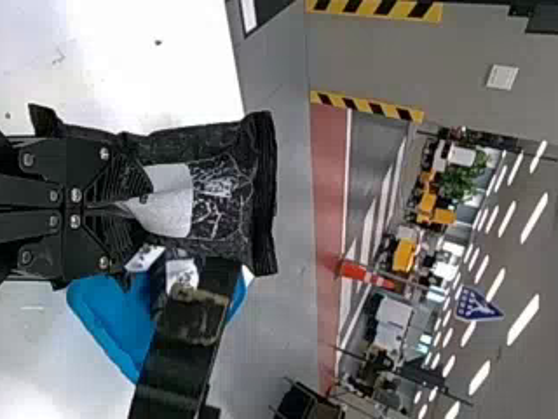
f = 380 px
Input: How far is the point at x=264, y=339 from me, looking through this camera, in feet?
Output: 11.3 feet
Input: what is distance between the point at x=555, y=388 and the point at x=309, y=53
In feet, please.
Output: 13.9 feet
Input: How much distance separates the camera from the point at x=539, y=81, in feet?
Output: 6.5 feet
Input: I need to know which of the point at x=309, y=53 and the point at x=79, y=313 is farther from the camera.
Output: the point at x=309, y=53
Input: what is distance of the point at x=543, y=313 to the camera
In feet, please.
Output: 15.6 feet
